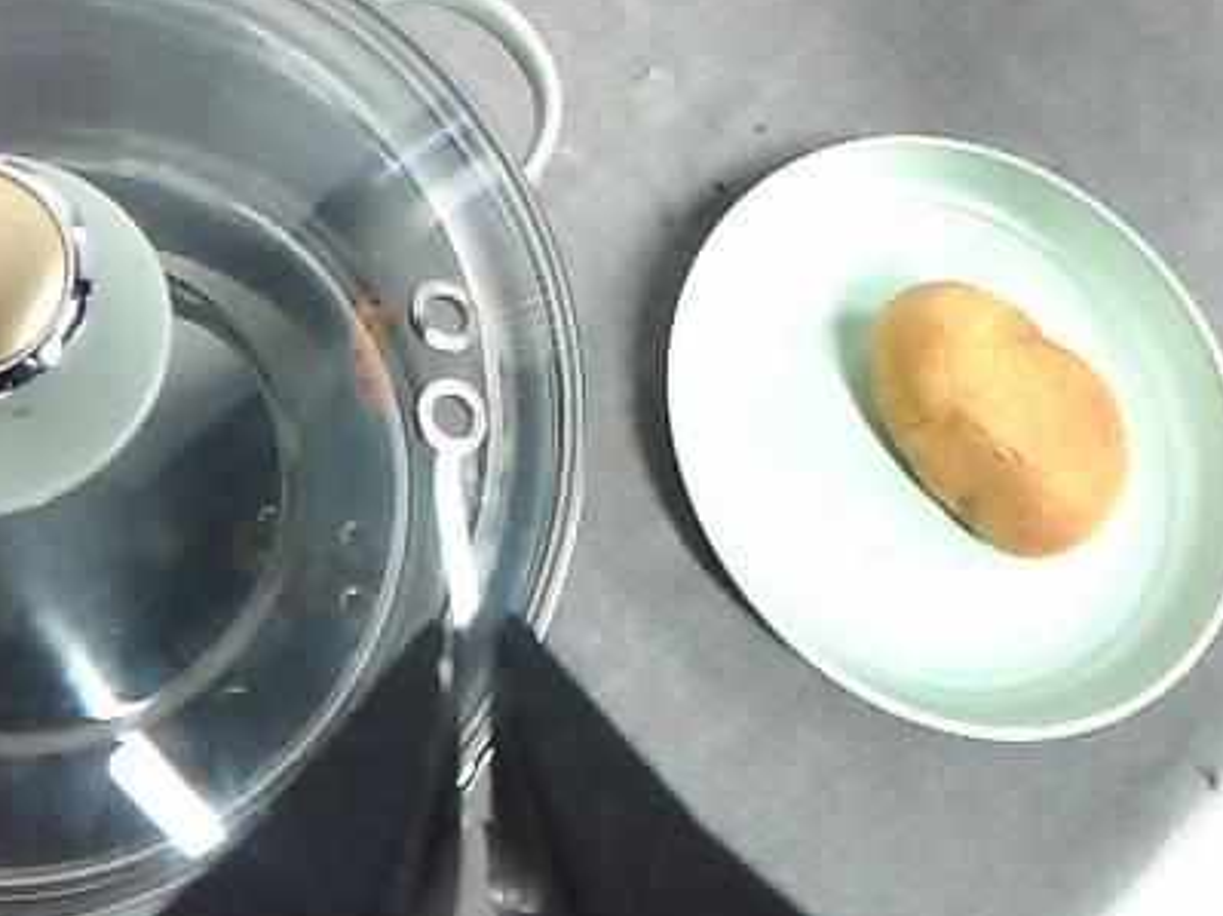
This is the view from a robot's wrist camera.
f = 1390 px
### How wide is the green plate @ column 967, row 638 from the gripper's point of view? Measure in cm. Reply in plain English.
The real-world width of the green plate @ column 967, row 638 is close to 20.4 cm.

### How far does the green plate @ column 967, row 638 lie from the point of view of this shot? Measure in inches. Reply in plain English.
Looking through the camera, the green plate @ column 967, row 638 is about 17.8 in away.

